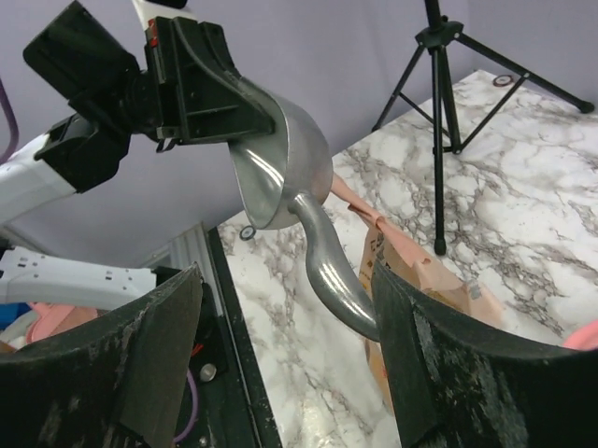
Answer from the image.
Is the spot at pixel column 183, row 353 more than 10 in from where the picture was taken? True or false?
False

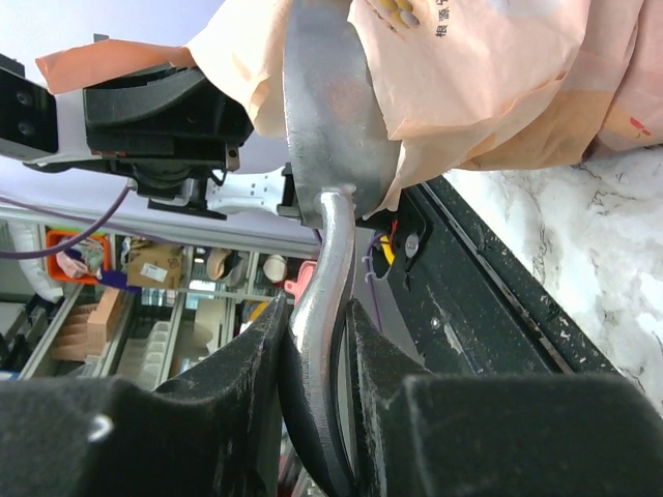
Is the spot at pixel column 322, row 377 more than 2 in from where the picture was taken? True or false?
True

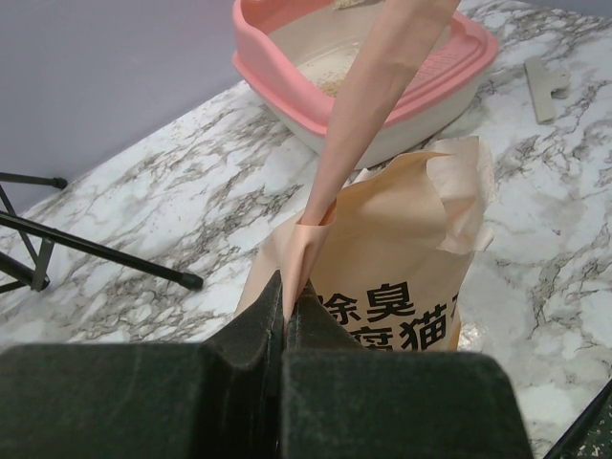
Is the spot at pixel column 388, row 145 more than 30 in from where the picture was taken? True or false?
False

